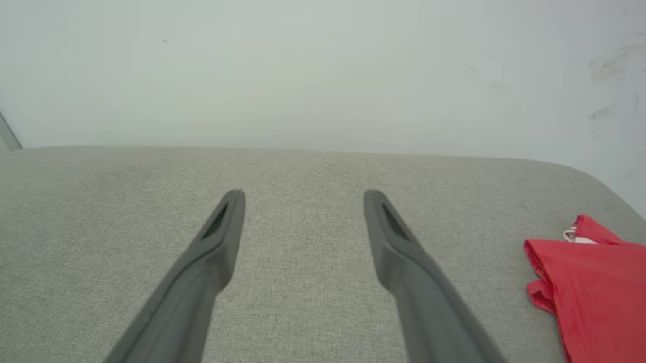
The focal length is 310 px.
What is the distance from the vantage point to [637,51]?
530mm

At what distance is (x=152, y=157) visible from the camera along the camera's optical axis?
1.664ft

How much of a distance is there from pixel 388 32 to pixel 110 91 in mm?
626

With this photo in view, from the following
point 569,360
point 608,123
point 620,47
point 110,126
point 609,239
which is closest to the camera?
point 569,360

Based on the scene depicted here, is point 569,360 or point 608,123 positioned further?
point 608,123

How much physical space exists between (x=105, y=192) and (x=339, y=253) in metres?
0.343

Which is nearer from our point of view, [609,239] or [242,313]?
[242,313]

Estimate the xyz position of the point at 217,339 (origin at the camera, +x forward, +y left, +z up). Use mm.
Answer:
(244, 87, -129)

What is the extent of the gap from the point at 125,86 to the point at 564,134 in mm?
936

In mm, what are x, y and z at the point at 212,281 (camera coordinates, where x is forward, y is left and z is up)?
(76, 28, -26)

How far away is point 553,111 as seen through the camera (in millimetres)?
605

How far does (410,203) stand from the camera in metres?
0.387

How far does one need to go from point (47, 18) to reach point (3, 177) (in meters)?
0.368

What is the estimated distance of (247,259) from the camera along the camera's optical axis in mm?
307

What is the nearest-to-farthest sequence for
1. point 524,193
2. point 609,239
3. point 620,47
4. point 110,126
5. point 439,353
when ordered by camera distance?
point 439,353 → point 609,239 → point 524,193 → point 620,47 → point 110,126

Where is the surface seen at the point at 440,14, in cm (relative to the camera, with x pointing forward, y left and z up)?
(53.1, -20.0, 28.5)

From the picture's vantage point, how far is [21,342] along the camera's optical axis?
0.236 m

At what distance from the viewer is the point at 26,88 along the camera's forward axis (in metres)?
0.692

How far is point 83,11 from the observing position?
22.69 inches

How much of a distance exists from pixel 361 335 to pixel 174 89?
633 millimetres

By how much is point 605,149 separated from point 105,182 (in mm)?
917

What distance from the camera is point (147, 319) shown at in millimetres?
60

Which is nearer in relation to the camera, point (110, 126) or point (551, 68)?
point (551, 68)
